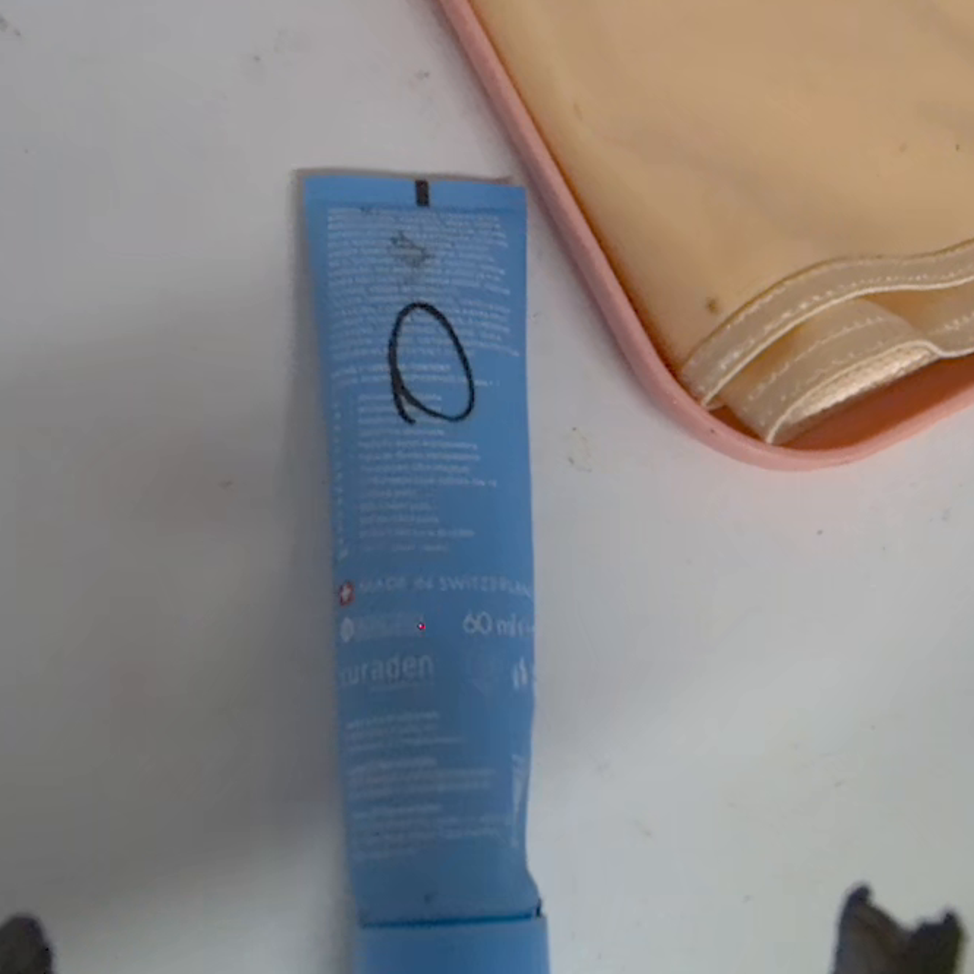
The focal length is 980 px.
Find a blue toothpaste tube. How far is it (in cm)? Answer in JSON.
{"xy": [413, 242], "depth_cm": 19.1}
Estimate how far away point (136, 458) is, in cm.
17.8
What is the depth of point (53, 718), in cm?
16.2
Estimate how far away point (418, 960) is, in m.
0.137
